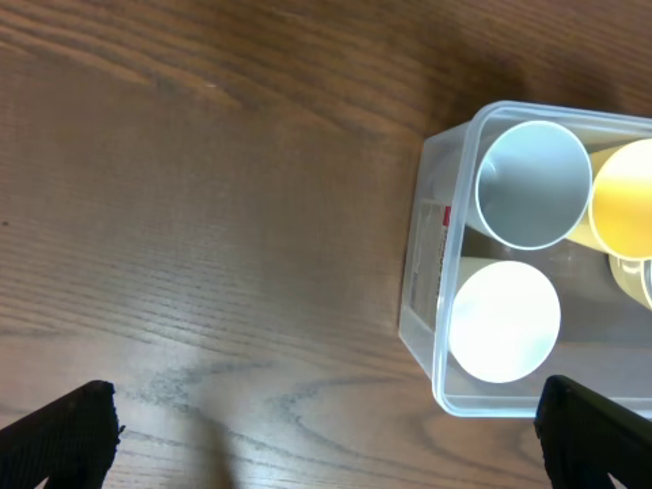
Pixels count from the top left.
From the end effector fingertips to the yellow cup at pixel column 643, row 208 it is 11.9 inches.
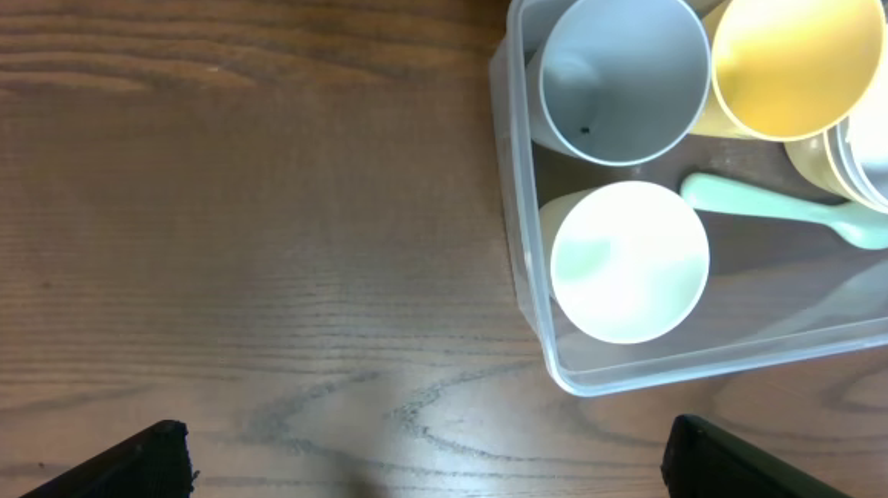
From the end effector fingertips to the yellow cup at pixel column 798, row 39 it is 10.6 inches.
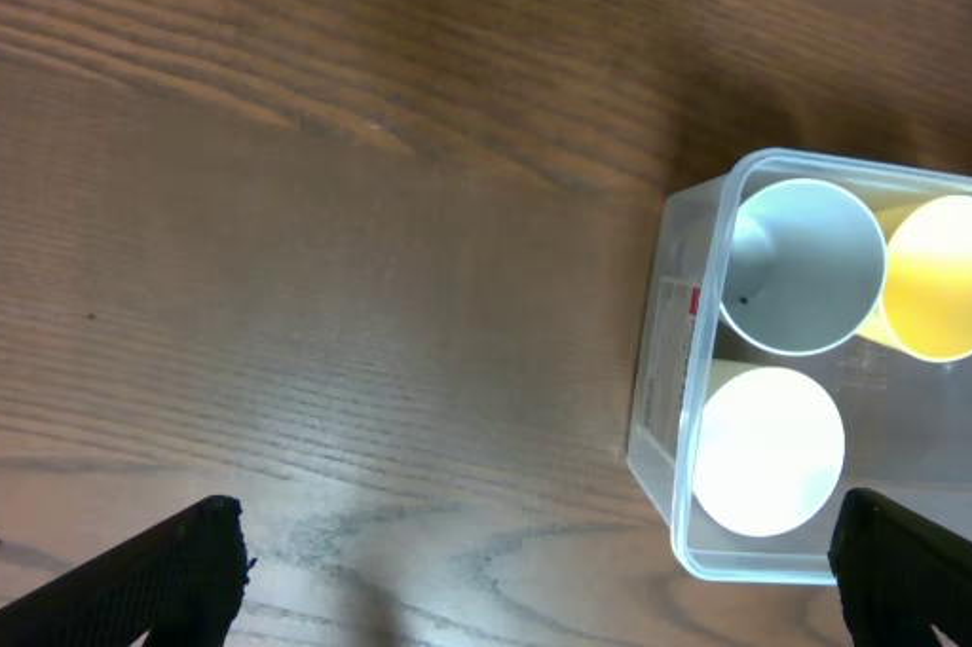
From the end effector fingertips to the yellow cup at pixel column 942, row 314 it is 11.6 inches.
